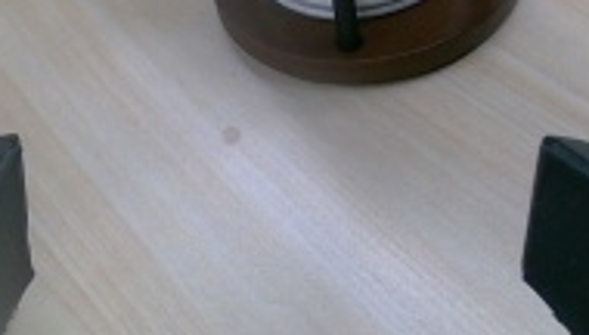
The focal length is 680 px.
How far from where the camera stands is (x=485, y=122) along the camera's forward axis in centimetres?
20.3

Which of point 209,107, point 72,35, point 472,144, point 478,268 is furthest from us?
point 72,35

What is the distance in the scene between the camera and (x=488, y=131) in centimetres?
20.1

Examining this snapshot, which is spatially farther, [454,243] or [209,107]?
[209,107]

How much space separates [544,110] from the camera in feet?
0.665

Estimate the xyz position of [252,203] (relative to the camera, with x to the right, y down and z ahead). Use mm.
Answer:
(-13, 10, 198)

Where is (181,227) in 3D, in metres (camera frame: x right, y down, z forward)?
(-0.034, 0.018, 0.197)

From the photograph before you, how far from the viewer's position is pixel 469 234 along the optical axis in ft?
0.605

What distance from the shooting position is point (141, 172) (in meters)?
0.209

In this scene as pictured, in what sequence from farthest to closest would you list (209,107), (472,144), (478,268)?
(209,107) → (472,144) → (478,268)

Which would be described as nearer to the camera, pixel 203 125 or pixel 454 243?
pixel 454 243

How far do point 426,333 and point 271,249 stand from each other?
0.046m

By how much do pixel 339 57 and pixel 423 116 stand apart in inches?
1.20

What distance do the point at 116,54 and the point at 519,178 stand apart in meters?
0.142

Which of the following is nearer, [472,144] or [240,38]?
[472,144]

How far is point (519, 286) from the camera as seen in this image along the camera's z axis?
17.5cm

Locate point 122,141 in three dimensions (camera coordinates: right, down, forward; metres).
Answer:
(-0.057, -0.009, 0.217)

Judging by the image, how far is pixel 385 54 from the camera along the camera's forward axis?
0.206 metres

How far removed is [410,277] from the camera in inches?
7.09

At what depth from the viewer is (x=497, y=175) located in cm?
19.3

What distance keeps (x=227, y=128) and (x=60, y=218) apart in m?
0.060

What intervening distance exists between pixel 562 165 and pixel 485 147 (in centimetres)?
10.6

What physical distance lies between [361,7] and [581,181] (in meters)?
0.133
